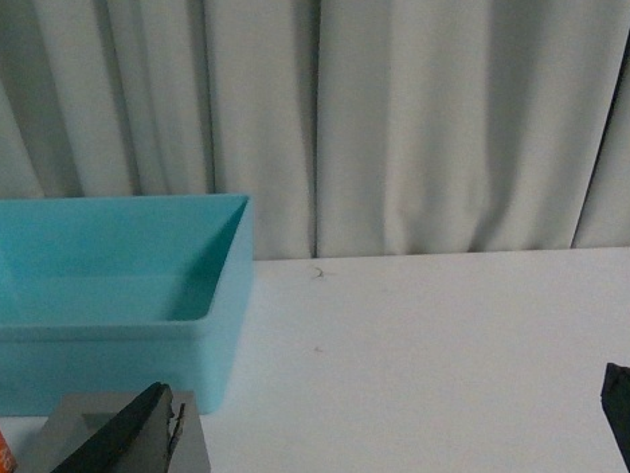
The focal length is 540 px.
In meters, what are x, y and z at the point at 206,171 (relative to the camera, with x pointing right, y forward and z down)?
(-0.121, 0.606, -0.072)

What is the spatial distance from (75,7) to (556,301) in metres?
0.566

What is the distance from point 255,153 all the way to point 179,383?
273 mm

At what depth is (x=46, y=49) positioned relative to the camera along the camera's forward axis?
20.43 inches

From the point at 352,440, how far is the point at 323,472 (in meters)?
0.038

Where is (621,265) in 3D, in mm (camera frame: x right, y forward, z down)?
(371, 637, 35)

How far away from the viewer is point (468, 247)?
0.682 meters

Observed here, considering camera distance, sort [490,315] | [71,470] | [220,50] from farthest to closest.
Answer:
[490,315] → [220,50] → [71,470]

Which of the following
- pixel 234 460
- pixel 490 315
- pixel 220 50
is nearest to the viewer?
pixel 234 460

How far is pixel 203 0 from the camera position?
510 mm

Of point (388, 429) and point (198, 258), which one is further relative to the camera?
point (198, 258)

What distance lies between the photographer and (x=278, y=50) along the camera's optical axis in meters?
0.542

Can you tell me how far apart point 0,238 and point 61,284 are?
0.084m

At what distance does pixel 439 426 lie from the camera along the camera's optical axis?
0.427 metres

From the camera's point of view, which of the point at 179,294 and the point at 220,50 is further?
the point at 179,294

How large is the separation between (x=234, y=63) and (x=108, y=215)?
222 millimetres

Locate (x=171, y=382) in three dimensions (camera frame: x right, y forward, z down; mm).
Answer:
(-114, 422, 117)

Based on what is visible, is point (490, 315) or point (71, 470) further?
point (490, 315)

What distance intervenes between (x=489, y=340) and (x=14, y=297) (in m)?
0.529

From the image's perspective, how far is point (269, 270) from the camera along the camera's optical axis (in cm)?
65.1

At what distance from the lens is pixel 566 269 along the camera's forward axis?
0.633 m

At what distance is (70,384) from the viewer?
0.426m

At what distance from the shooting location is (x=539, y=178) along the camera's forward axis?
618mm
